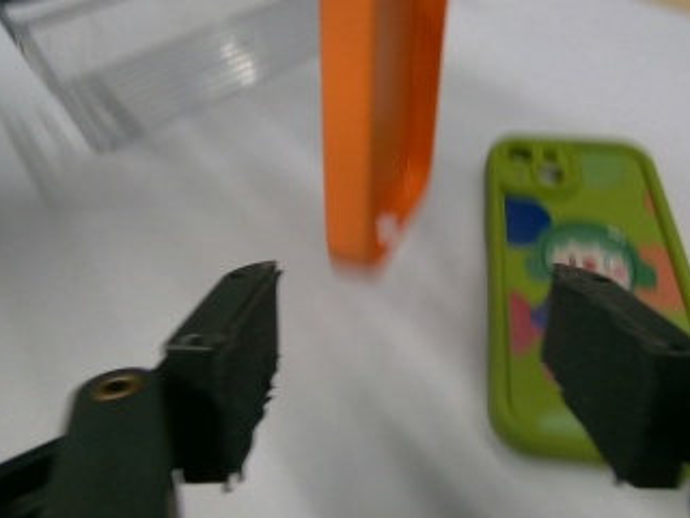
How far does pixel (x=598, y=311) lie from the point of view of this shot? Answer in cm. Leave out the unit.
7.6
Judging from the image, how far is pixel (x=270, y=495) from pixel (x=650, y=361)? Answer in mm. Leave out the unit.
126
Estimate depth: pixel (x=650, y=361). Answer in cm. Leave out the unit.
6.4
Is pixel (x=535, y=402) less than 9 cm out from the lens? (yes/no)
No.
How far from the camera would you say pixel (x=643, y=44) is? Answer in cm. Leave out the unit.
29.1
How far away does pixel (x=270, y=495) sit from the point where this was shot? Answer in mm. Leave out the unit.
151
